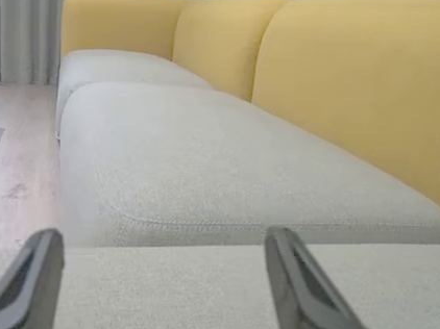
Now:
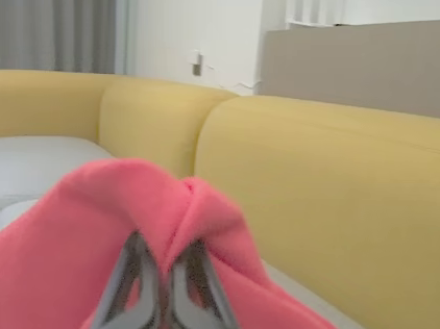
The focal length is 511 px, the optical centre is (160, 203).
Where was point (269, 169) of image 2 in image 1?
[320, 52]
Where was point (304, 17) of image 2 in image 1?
out of view
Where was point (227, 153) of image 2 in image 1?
[286, 46]
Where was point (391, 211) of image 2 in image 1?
[419, 67]
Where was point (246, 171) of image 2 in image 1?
[300, 59]
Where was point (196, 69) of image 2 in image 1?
out of view
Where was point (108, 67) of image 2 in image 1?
out of view
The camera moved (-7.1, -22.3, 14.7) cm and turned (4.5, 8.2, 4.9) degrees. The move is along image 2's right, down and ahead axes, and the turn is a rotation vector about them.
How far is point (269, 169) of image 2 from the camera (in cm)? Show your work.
Match in image 1: (320, 52)
Lens distortion: small
Corrected for the turn = (320, 52) rotated by (-4.5, -8.2, -4.9) degrees = (229, 89)
Shift in y = 89 - 169 = -80 px
Pixels from centre = 89 - 203 = -114 px
Depth = (focal length * move down - pixels from centre * move ahead) / shift = (511 * (-22.3) - (-114) * 14.7) / (-80) = (-11395.3 - (-1675.8)) / (-80) = -9719.5 / (-80) = 121.5 cm
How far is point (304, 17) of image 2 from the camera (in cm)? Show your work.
Match in image 1: out of view, so can't triangulate
Estimated depth: about 173.7 cm
